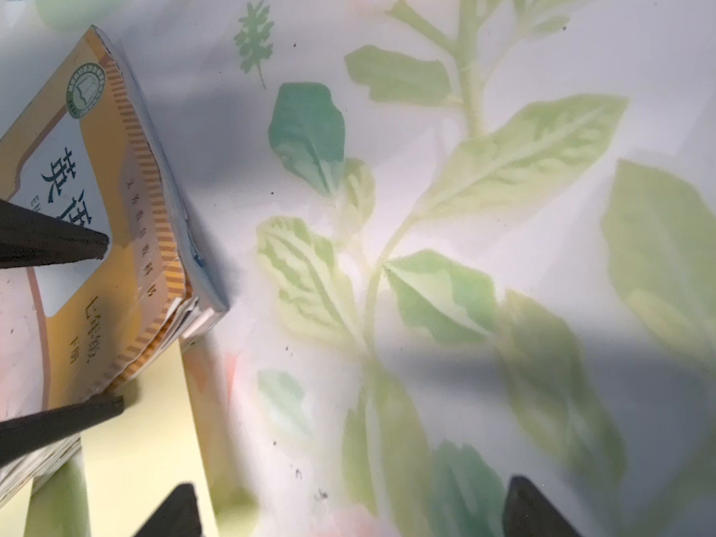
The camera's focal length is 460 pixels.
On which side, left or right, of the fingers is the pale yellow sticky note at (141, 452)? left
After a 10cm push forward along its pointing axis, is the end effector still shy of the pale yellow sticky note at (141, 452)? No
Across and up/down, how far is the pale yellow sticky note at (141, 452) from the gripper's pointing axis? 7.3cm to the left, then 5.2cm down
